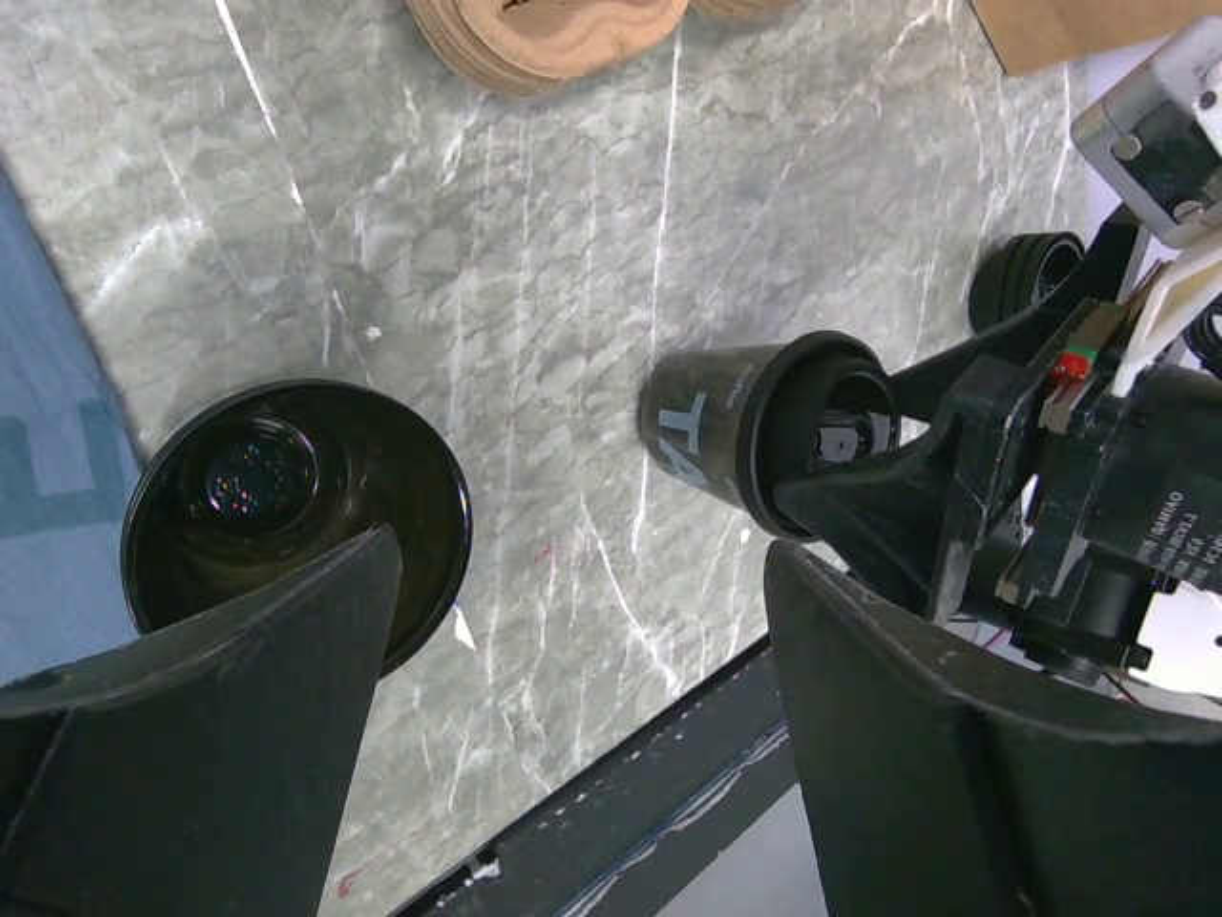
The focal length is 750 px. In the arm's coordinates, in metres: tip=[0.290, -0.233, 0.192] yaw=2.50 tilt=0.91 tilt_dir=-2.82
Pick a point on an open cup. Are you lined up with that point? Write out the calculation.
Open cup: pixel (287, 501)
Where the gripper would land if lowered straight down: (366, 460)
Offset right in the image ≈ -0.018 m
Offset up in the image ≈ -0.019 m
Image right, in the arm's axes = (cos(yaw), sin(yaw)) = (cos(2.50), sin(2.50)) = (-0.801, 0.598)
Image up, in the arm's axes = (-sin(yaw), cos(yaw)) = (-0.598, -0.801)
Move = offset right * image right + offset up * image up = -0.018 * (-0.801, 0.598) + (-0.019) * (-0.598, -0.801) = (0.026, 0.004) m
Target = tip + move = (0.290, -0.233) + (0.026, 0.004) = (0.316, -0.229) m
Length of the move = sqrt(0.026^2 + 0.004^2) = 0.026 m
Lined up (within 0.02 m)? 0.026 >= 0.02, so no
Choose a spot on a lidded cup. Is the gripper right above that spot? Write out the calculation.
Lidded cup: pixel (703, 425)
Where the gripper would land if lowered straight down: (366, 460)
Offset right in the image ≈ 0.142 m
Offset up in the image ≈ 0.005 m
Image right, in the arm's axes = (cos(yaw), sin(yaw)) = (cos(2.50), sin(2.50)) = (-0.801, 0.598)
Image up, in the arm's axes = (-sin(yaw), cos(yaw)) = (-0.598, -0.801)
Move = offset right * image right + offset up * image up = 0.142 * (-0.801, 0.598) + 0.005 * (-0.598, -0.801) = (-0.117, 0.081) m
Target = tip + move = (0.290, -0.233) + (-0.117, 0.081) = (0.173, -0.152) m
Length of the move = sqrt((-0.117)^2 + 0.081^2) = 0.142 m
Lined up (within 0.02 m)? 0.142 >= 0.02, so no
